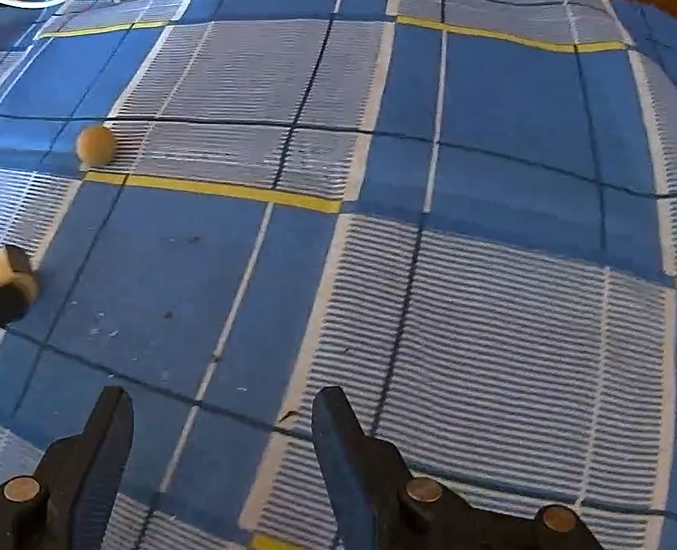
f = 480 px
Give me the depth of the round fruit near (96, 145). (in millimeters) From the lens, the round fruit near (96, 145) is about 254 mm away.
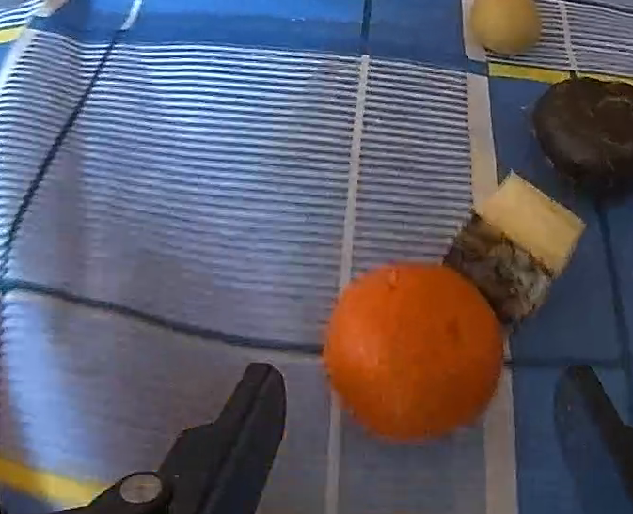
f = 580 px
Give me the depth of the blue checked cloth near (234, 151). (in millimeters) From the lens, the blue checked cloth near (234, 151) is about 175 mm away.
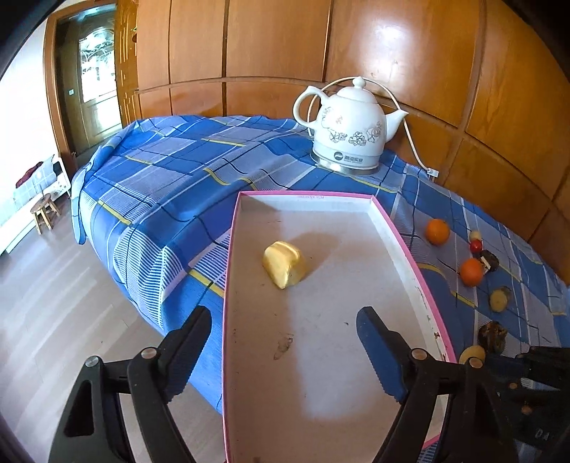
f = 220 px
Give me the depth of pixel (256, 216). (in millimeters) From the lens, pixel (256, 216) is about 274 mm away.
